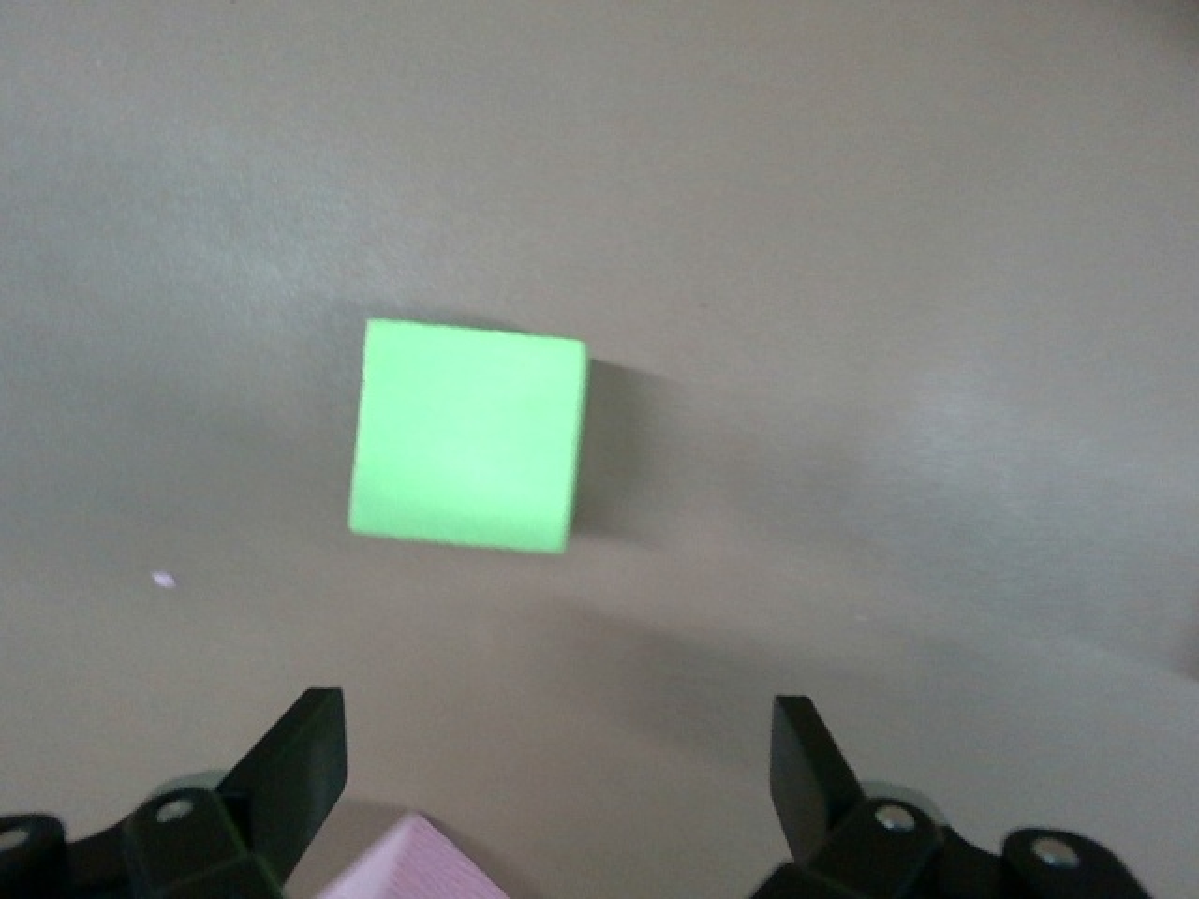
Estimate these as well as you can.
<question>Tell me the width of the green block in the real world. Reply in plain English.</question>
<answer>The green block is roughly 6.1 cm across.</answer>
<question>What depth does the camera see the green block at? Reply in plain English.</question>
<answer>Seen from the camera, the green block lies at a depth of 19.8 cm.</answer>
